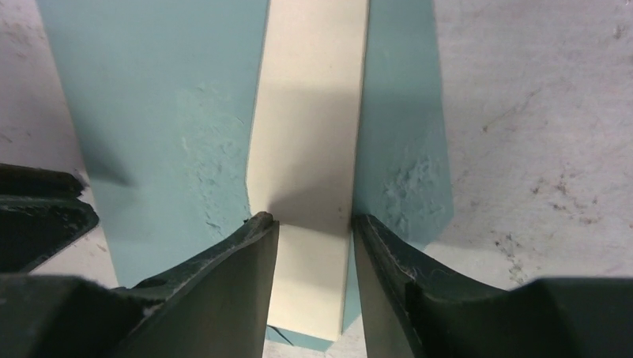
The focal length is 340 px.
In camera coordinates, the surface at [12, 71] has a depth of 0.148 meters.
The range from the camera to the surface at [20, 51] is 0.143 meters.
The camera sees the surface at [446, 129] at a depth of 0.123 meters.
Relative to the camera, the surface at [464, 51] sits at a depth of 0.110 meters.
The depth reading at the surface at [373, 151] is 0.133 meters.
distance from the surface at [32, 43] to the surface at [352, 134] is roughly 0.136 meters
